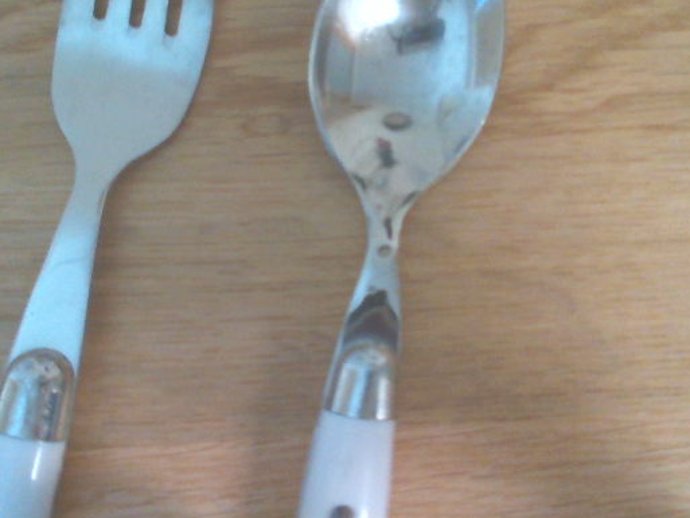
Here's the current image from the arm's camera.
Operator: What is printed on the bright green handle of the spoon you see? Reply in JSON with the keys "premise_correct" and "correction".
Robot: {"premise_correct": false, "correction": "The spoon's handle is white, not bright green."}
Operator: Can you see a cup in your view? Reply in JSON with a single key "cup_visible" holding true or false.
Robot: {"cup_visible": false}
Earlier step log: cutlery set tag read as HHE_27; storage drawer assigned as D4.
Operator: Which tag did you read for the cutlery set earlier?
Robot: HHE_27
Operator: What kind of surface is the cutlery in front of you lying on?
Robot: A wooden surface
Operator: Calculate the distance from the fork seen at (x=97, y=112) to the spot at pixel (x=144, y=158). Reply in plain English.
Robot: In the real scene, the fork seen at (x=97, y=112) and the spot at pixel (x=144, y=158) are separated by 12 mm, point to point.
